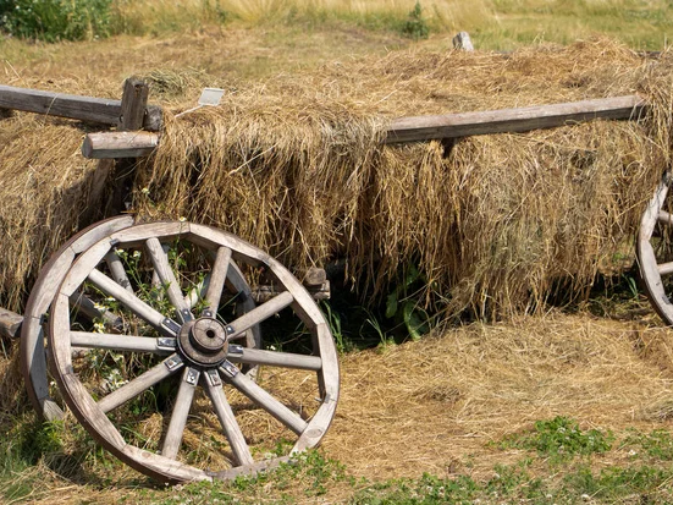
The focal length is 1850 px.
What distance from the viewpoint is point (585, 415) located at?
9.57m

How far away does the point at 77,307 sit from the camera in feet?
29.5

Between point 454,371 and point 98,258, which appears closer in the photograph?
point 98,258

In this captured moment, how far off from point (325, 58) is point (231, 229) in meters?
9.14

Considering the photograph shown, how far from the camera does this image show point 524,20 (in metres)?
24.9

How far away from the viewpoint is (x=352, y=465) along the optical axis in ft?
28.7

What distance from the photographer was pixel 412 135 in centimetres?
1019

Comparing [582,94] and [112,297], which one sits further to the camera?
[582,94]

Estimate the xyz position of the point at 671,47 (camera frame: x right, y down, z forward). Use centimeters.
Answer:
(230, -141, 1273)

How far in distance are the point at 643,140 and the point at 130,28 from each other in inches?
432

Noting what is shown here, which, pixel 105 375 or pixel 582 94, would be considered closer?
pixel 105 375

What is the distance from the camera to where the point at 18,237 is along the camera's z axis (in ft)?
31.4

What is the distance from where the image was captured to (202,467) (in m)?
8.63

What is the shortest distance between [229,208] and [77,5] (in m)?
11.0

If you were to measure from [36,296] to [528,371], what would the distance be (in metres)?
3.24

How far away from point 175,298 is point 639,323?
3923mm

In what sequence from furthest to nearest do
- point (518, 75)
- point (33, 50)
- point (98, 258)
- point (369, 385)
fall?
point (33, 50), point (518, 75), point (369, 385), point (98, 258)

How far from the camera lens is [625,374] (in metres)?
10.6

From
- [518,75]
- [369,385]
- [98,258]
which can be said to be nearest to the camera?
[98,258]

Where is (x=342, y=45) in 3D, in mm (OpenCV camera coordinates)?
(69, -2317, 20746)

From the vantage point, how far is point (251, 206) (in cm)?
978

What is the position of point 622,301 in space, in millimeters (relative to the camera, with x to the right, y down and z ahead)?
(1888, 323, 12214)

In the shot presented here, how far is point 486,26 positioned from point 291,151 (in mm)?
14481
